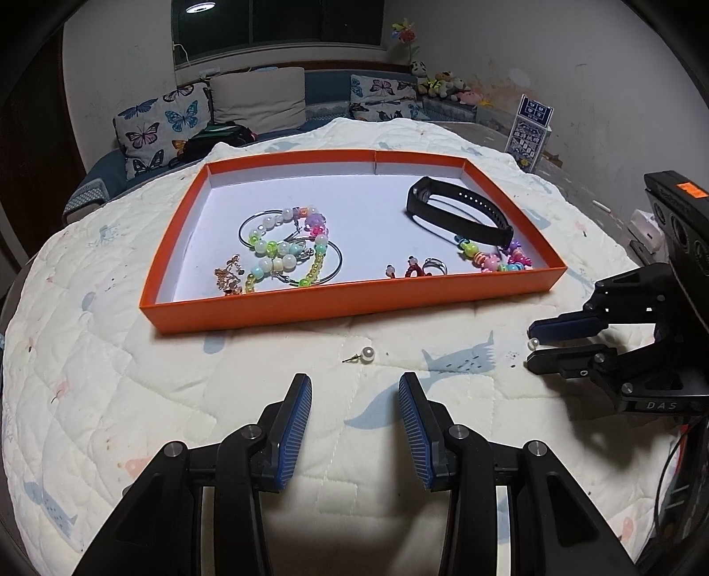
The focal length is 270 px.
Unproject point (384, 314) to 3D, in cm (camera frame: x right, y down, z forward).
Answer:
(1.8, 0.4, 16.5)

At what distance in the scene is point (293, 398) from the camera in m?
0.099

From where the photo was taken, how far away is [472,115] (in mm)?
1464

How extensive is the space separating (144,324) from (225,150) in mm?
277

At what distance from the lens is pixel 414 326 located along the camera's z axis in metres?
0.161

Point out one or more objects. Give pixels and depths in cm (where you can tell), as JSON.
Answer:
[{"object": "quilted white cover", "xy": [133, 399], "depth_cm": 11.4}, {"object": "orange tray", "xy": [337, 306], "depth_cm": 14.9}, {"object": "black wristband", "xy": [461, 217]}]

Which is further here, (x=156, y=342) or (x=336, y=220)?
(x=336, y=220)

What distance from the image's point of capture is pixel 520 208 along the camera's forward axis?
10.24 inches

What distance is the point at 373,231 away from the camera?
0.691 feet

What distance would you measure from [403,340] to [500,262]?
0.121 m

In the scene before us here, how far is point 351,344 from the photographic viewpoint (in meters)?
0.151

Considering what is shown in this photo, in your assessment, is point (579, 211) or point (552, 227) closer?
point (552, 227)

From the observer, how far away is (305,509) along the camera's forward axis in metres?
0.095

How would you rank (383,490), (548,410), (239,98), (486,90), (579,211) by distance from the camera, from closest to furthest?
(383,490) < (548,410) < (579,211) < (239,98) < (486,90)

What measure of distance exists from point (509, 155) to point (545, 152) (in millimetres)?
1615

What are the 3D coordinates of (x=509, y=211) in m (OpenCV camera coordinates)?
(0.152, -0.095, 0.226)

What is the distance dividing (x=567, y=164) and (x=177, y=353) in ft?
6.990

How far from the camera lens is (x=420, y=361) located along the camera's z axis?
147 millimetres
